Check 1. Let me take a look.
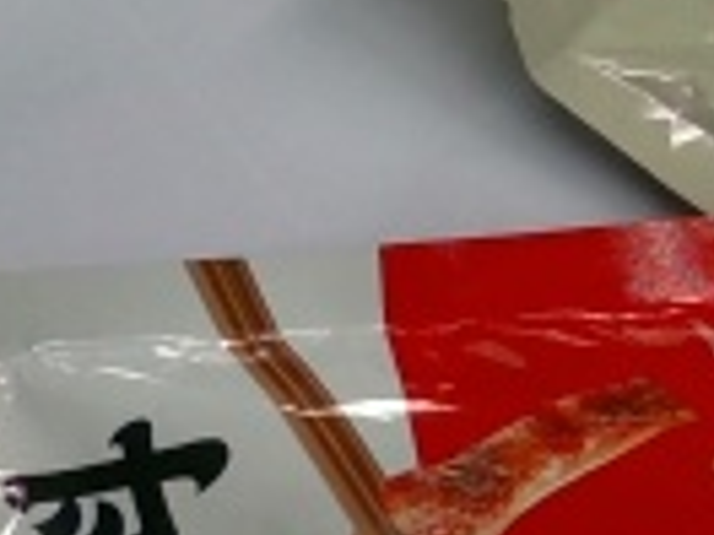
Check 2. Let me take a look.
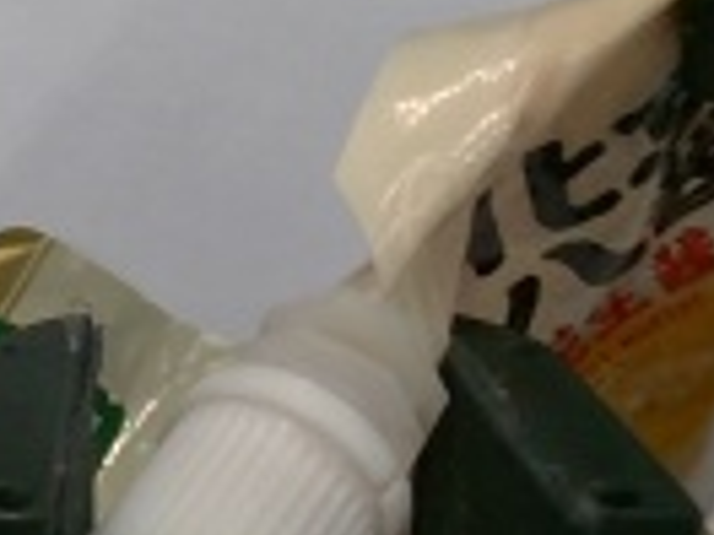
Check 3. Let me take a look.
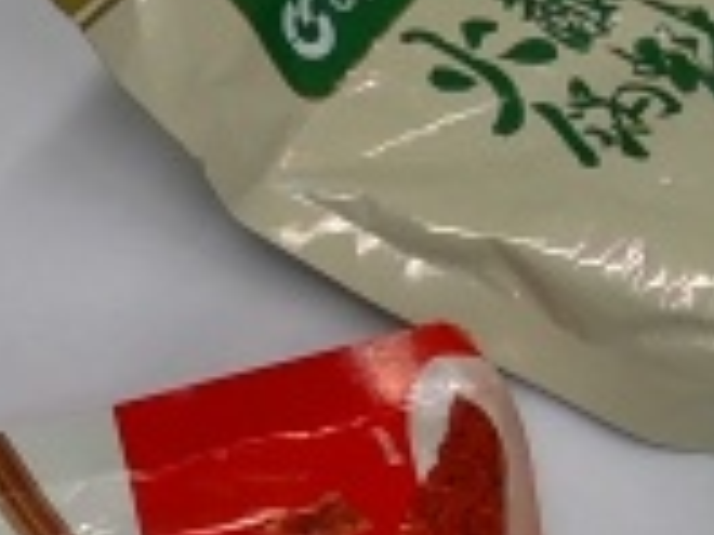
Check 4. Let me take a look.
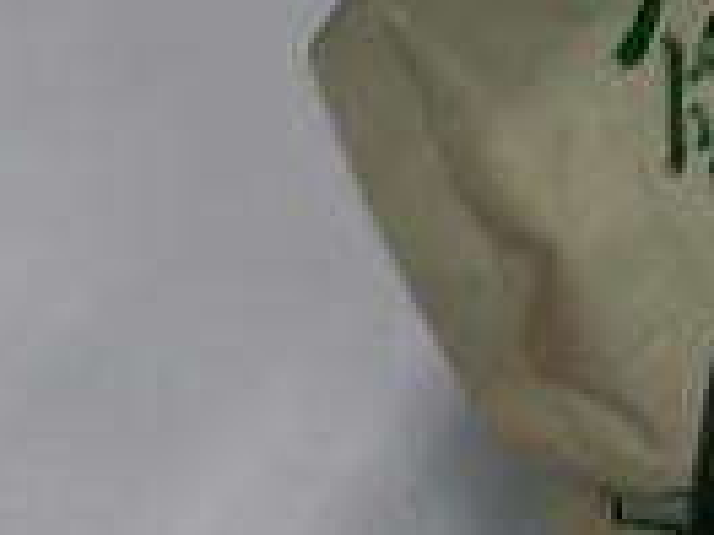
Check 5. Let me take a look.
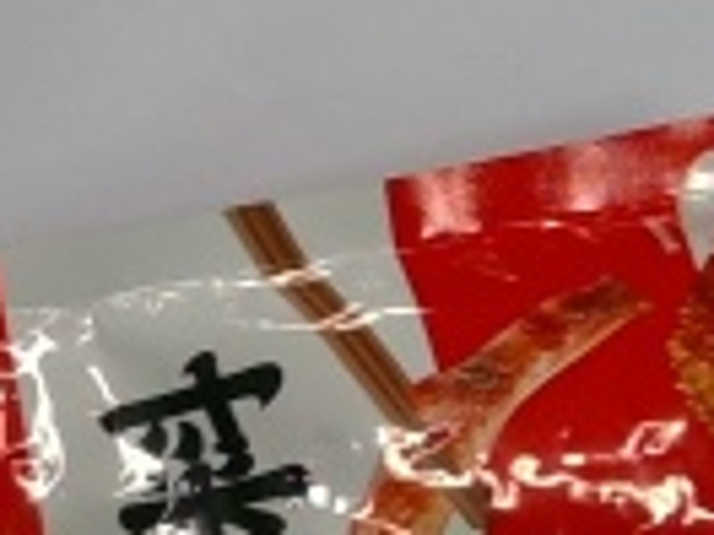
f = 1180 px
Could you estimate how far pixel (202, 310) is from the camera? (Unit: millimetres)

168

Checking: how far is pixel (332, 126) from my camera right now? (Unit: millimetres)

197

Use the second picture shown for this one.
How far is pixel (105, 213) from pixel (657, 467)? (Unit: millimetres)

235

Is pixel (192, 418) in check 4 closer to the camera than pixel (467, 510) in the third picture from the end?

No.

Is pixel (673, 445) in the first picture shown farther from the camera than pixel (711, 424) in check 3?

No.

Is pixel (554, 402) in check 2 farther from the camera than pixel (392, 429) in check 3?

No.

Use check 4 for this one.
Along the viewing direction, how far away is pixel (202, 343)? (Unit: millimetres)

214

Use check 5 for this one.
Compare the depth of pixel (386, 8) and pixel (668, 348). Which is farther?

pixel (386, 8)

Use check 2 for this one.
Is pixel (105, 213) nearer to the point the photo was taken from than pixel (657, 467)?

No.

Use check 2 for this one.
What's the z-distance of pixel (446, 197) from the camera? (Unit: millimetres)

93

